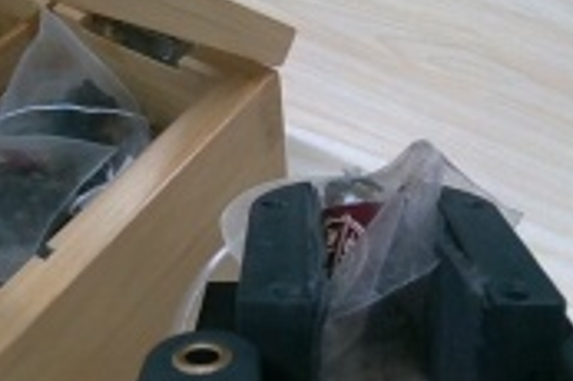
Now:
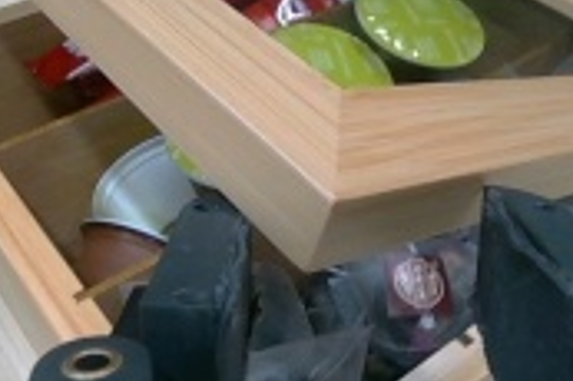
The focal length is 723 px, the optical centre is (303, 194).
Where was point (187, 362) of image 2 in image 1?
on the gripper
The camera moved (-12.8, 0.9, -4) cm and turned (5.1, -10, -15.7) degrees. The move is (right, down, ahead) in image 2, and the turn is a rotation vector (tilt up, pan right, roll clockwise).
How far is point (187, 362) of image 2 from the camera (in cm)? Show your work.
In image 1: it moves with the camera, so can't triangulate
Estimated depth ≈ 7.2 cm
